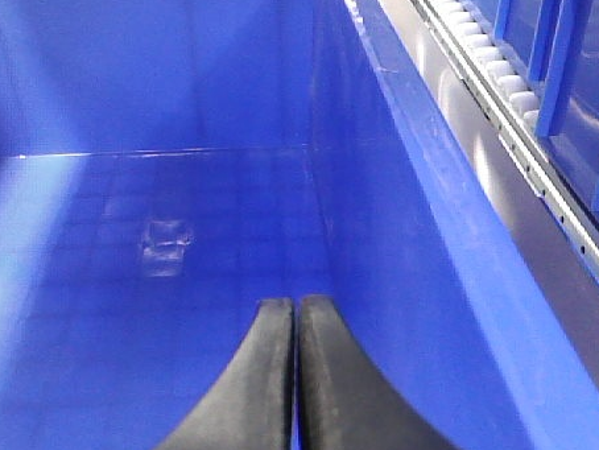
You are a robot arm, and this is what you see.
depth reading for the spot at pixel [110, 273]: 17 in
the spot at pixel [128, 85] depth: 20 in
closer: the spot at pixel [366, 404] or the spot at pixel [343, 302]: the spot at pixel [366, 404]
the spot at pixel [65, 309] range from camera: 16 in
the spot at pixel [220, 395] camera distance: 3 in
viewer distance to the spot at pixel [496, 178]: 19 in
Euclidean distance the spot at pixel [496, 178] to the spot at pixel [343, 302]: 7 in
